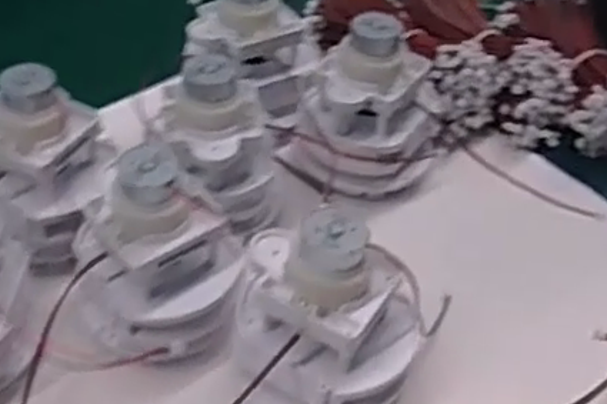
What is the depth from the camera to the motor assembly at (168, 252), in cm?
36.1
